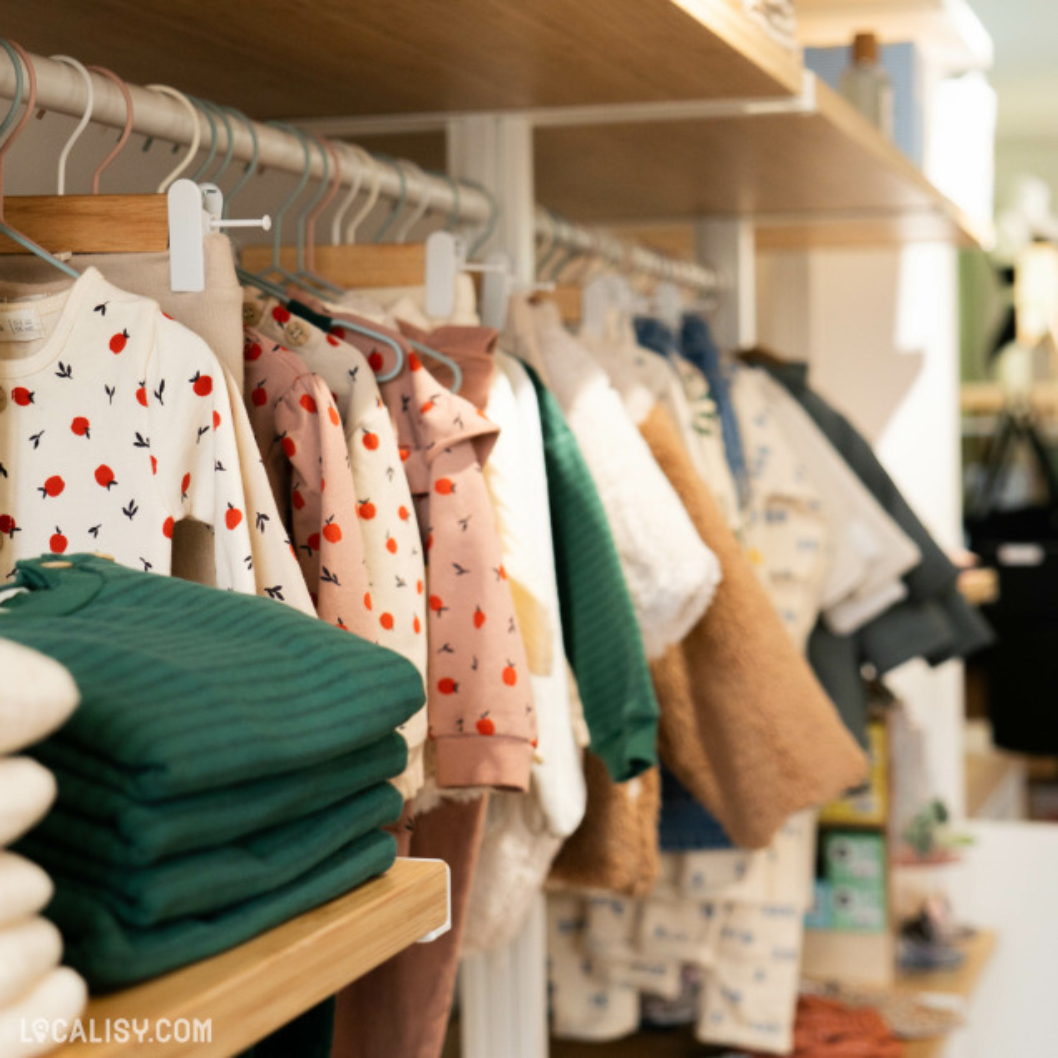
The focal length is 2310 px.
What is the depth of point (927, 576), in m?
1.954
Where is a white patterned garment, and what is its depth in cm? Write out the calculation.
Position in the image: (781, 511)
Endpoints: (744, 368), (804, 647)
Span in pixels = sqrt((804 - 744)^2 + (647 - 368)^2) = 285 px
True span ≈ 23.1 cm
Depth = focal length * true span / span in pixels = 2310 * 23.1 / 285 = 187.2 cm
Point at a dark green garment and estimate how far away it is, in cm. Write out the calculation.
Position in the image: (596, 608)
Endpoints: (533, 371), (632, 774)
Span in pixels = sqrt((632 - 533)^2 + (774 - 371)^2) = 415 px
True span ≈ 26.0 cm
Depth = focal length * true span / span in pixels = 2310 * 26.0 / 415 = 144.7 cm
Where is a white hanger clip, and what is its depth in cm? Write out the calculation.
Position in the image: (195, 228)
Endpoints: (182, 290), (207, 183)
Span in pixels = sqrt((207 - 182)^2 + (290 - 183)^2) = 110 px
True span ≈ 5.6 cm
Depth = focal length * true span / span in pixels = 2310 * 5.6 / 110 = 117.6 cm
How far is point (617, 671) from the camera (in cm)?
144.2
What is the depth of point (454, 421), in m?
1.343
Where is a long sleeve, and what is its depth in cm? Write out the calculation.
Position in the image: (631, 496)
Endpoints: (548, 306), (687, 629)
Span in pixels = sqrt((687 - 548)^2 + (629 - 306)^2) = 352 px
True span ≈ 23.2 cm
Depth = focal length * true span / span in pixels = 2310 * 23.2 / 352 = 152.2 cm
